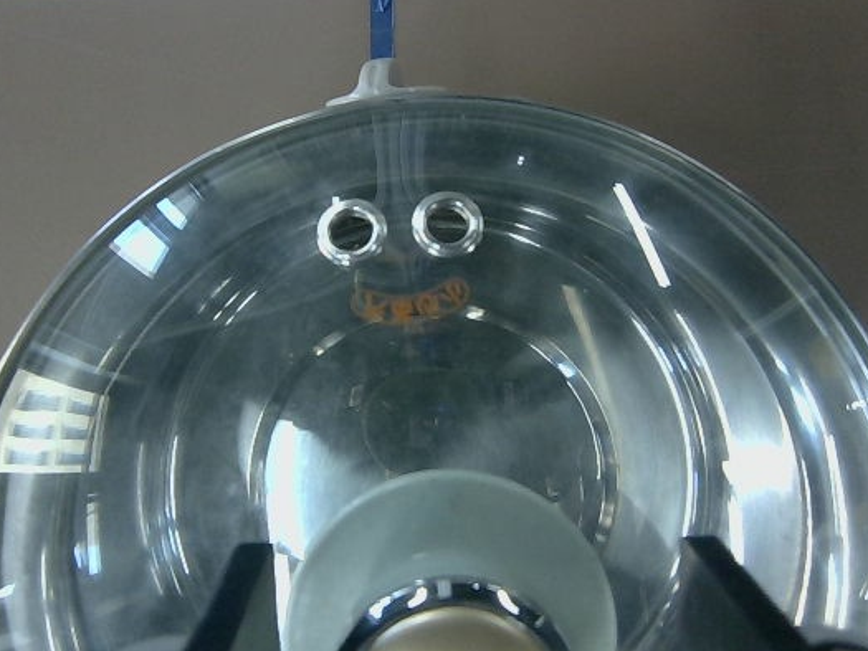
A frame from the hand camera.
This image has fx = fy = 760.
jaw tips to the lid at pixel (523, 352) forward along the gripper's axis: 12.5 cm
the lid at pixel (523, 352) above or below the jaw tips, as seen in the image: above
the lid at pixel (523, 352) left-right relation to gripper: right
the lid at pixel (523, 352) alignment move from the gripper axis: right 2.7 cm, then up 2.1 cm
